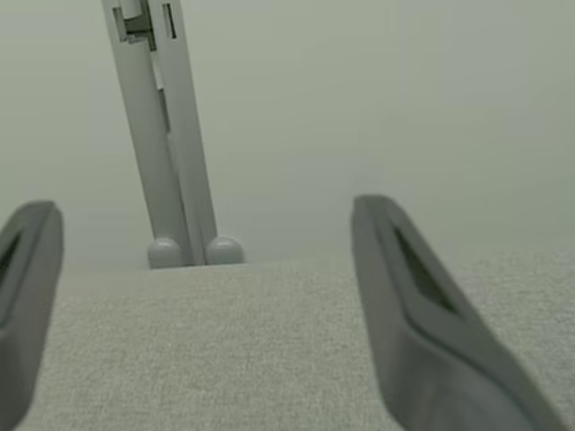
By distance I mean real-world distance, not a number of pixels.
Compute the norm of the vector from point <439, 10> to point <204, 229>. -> About 33.1 centimetres.
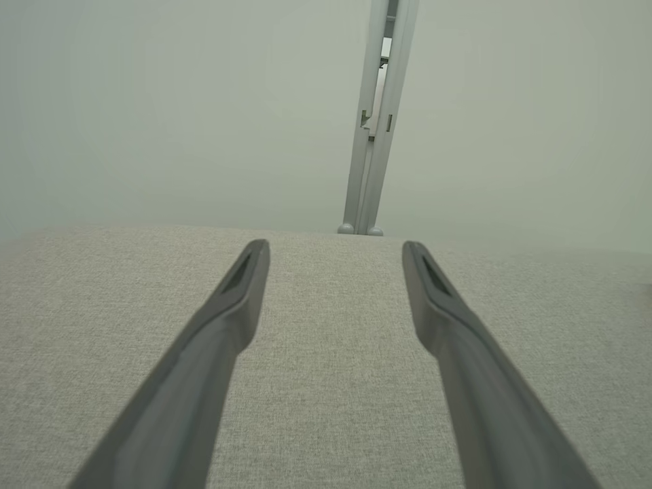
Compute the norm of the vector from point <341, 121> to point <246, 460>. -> About 62.9 centimetres.
